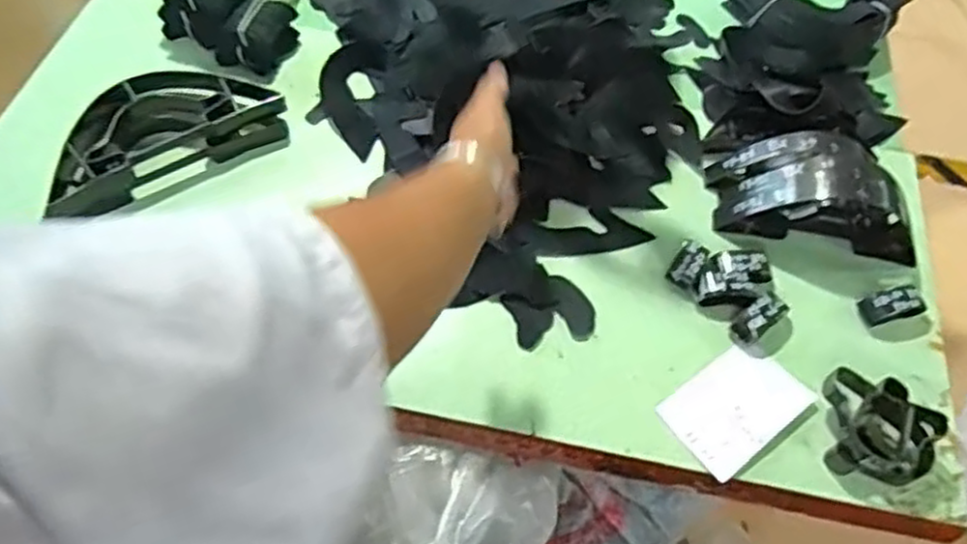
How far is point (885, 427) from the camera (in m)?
0.776
